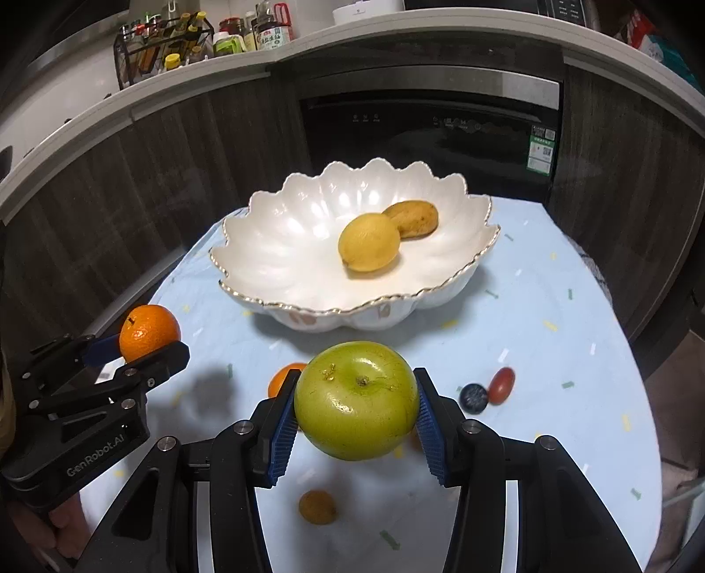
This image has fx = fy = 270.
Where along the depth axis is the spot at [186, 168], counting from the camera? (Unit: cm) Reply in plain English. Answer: The spot at [186, 168] lies at roughly 44.5 centimeters from the camera.
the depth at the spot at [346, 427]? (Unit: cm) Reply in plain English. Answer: The camera is separated from the spot at [346, 427] by 7.9 centimeters.
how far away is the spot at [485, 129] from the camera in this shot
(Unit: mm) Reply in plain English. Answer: The estimated depth of the spot at [485, 129] from the camera is 368 millimeters.
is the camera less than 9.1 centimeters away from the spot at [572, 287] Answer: no
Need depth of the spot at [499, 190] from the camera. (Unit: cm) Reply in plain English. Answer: Seen from the camera, the spot at [499, 190] lies at a depth of 43.1 centimeters.
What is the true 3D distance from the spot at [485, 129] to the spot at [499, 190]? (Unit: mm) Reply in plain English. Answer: Between the spot at [485, 129] and the spot at [499, 190], the distance is 120 millimeters.
